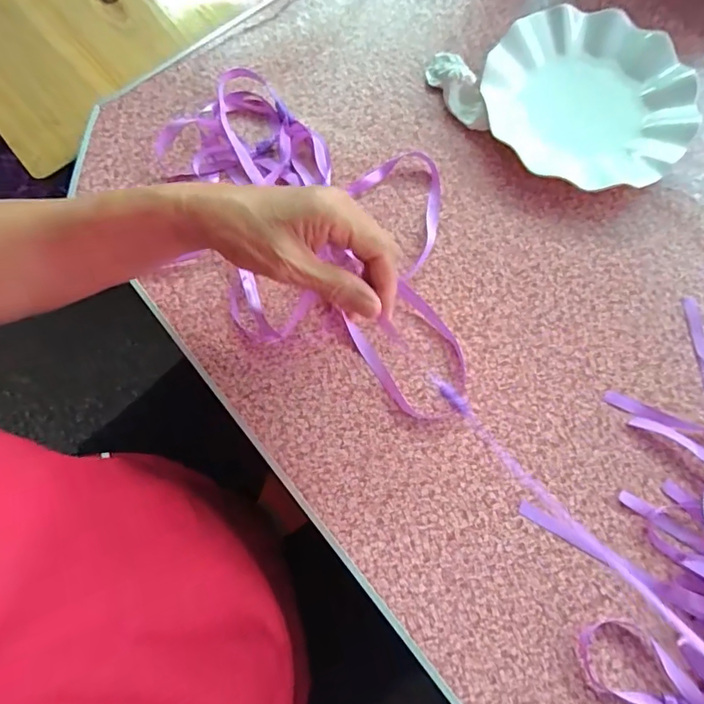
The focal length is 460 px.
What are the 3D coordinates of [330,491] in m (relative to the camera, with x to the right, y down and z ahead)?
(-0.015, 0.102, 0.345)

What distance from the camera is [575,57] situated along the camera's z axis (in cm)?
41.1

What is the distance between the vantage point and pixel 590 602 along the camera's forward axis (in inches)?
12.54

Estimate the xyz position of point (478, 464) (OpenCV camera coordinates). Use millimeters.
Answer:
(96, 84, 345)

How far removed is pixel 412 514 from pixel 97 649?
0.20m

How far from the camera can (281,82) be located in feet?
1.43

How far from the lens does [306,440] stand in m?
0.35

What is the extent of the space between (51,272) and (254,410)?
0.542 feet

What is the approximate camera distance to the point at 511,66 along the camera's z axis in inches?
16.16

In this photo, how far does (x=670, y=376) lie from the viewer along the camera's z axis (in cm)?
35.3

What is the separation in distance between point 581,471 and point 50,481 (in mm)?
337

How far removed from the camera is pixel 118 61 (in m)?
0.50

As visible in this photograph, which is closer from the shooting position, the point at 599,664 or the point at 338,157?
the point at 599,664

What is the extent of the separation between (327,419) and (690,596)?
0.28 m

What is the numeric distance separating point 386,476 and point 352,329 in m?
0.12

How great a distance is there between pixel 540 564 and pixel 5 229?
42.2cm

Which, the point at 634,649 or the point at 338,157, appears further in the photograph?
the point at 338,157

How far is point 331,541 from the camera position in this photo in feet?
1.10

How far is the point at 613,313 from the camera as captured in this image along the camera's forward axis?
367 millimetres

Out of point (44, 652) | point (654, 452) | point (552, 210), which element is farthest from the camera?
point (552, 210)

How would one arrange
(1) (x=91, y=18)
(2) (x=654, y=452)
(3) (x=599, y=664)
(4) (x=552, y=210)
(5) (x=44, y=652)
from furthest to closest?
(1) (x=91, y=18) > (4) (x=552, y=210) > (2) (x=654, y=452) > (3) (x=599, y=664) > (5) (x=44, y=652)

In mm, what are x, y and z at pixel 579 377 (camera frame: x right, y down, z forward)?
(181, 20, 357)

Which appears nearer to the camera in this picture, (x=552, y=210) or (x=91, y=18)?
(x=552, y=210)
